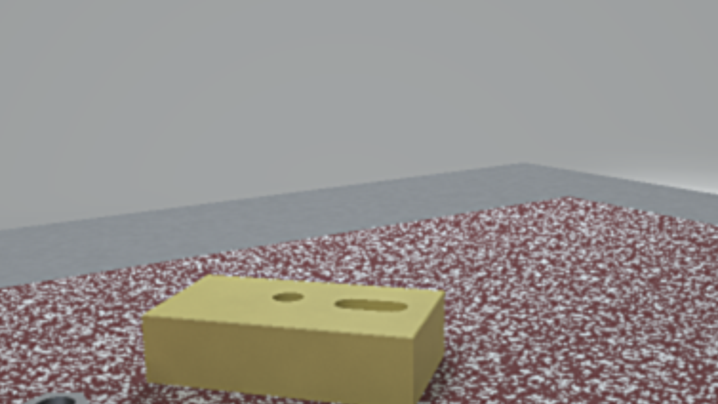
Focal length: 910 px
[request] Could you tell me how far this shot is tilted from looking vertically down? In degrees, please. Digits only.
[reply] 79
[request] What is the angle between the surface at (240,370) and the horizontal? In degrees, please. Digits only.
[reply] 90
